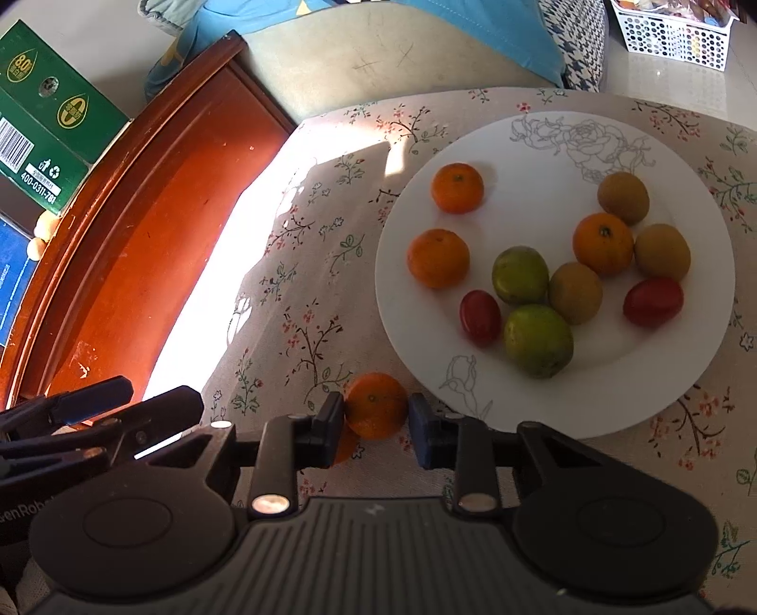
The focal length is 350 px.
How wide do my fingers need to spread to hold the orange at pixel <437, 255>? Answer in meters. Probably around 0.033 m.
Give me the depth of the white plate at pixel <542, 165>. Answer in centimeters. The white plate at pixel <542, 165> sits about 18.6 cm away.
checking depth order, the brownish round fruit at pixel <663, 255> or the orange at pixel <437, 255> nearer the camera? Going with the brownish round fruit.
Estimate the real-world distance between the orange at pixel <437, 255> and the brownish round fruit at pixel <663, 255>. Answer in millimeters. About 112 mm, straight-line.
